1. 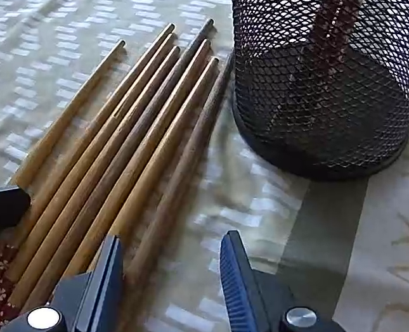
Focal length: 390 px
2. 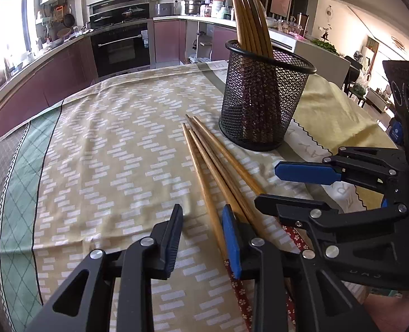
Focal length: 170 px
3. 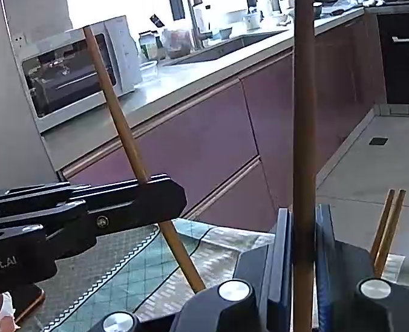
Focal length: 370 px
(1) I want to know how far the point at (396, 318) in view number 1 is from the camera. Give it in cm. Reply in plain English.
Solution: From where the picture was taken, the point at (396, 318) in view number 1 is about 11.0 cm away.
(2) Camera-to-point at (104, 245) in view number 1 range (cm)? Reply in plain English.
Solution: The point at (104, 245) in view number 1 has a depth from the camera of 10.9 cm.
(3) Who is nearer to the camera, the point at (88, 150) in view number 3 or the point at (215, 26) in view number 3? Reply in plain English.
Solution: Measured from the camera, the closer of the point at (88, 150) in view number 3 and the point at (215, 26) in view number 3 is the point at (88, 150) in view number 3.
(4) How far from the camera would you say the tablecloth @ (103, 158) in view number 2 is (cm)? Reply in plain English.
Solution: The tablecloth @ (103, 158) in view number 2 appears at a camera distance of 15.7 cm.
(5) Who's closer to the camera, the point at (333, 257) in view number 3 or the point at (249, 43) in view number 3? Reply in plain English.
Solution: Weighing the point at (333, 257) in view number 3 against the point at (249, 43) in view number 3 for camera distance, the nearer is the point at (333, 257) in view number 3.
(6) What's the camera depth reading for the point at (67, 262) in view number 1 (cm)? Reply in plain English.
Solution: The point at (67, 262) in view number 1 appears at a camera distance of 13.0 cm.
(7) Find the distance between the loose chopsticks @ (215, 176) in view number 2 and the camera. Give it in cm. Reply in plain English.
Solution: From where the picture was taken, the loose chopsticks @ (215, 176) in view number 2 is about 14.9 cm away.
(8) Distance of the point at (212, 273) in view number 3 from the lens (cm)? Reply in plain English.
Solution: The scene depth at the point at (212, 273) in view number 3 is 46.3 cm.
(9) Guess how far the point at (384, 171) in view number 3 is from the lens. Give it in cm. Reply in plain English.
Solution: Relative to the camera, the point at (384, 171) in view number 3 sits at a depth of 180.3 cm.
